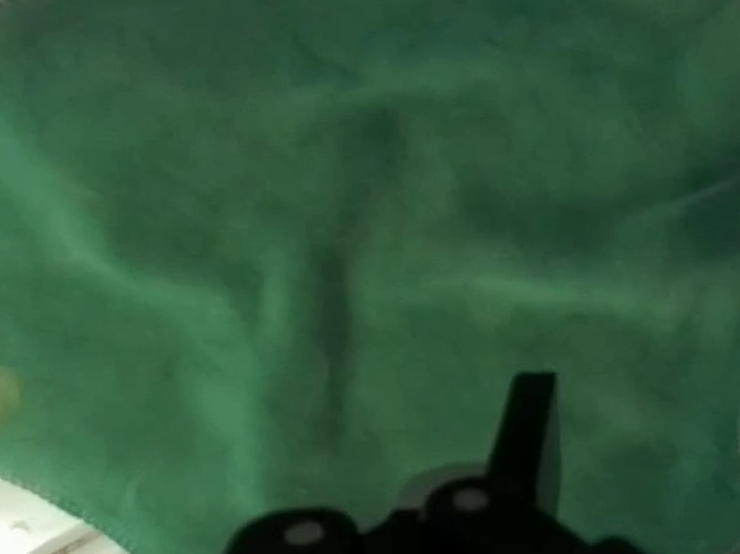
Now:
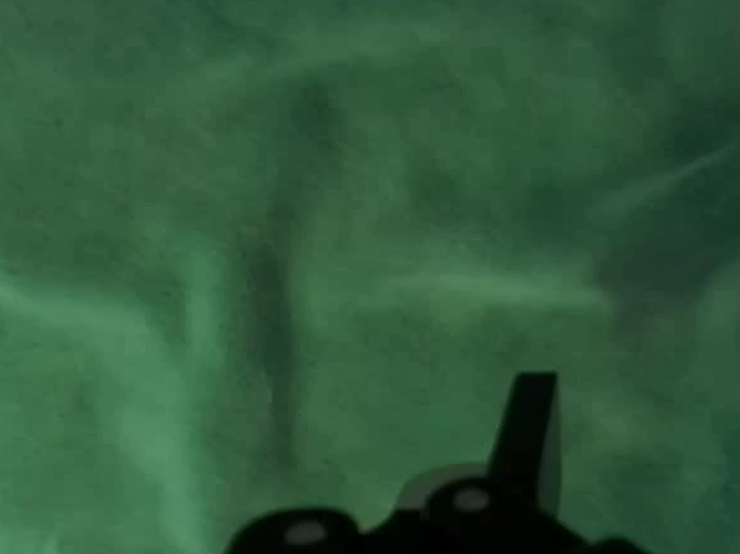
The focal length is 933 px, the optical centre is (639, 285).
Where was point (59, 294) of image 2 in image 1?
[157, 276]
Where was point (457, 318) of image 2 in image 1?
[490, 314]
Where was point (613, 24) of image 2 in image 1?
[637, 70]
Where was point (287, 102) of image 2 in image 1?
[359, 124]
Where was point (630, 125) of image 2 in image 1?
[647, 156]
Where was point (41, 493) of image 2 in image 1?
[126, 447]
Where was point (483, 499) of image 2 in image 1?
on the gripper
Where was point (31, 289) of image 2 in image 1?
[135, 271]
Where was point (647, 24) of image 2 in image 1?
[667, 71]
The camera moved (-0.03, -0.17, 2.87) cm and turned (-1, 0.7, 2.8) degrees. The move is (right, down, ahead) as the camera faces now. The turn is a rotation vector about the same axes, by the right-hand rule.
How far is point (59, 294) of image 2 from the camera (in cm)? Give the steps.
In image 1: (157, 276)
Lens distortion: small
Without the rotation = (157, 276) rotated by (1, -0.7, -2.8) degrees = (142, 284)
Parallax in x = 142 - 59 = 83 px
Pixels from centre = 142 - 639 = -497 px
Depth = (focal length * move right - pixels from centre * move ahead) / parallax = (933 * (-0.03) - (-497) * 2.87) / 83 = (-27.99 - (-1426.39)) / 83 = 1398.4 / 83 = 16.8 cm
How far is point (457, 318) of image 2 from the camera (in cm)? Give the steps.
In image 1: (490, 314)
Lens distortion: small
Without the rotation = (490, 314) rotated by (1, -0.7, -2.8) degrees = (480, 305)
Parallax in x = 480 - 457 = 23 px
Pixels from centre = 480 - 639 = -159 px
Depth = (focal length * move right - pixels from centre * move ahead) / parallax = (933 * (-0.03) - (-159) * 2.87) / 23 = (-27.99 - (-456.33)) / 23 = 428.34 / 23 = 18.6 cm
